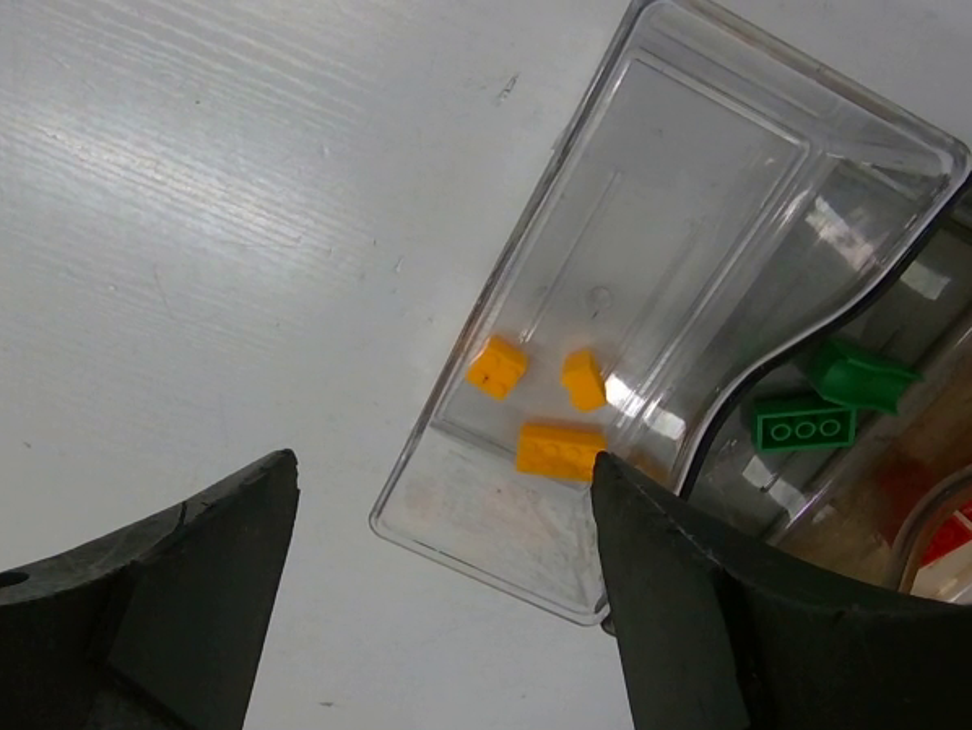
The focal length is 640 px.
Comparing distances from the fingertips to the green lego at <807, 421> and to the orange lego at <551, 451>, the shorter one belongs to the orange lego.
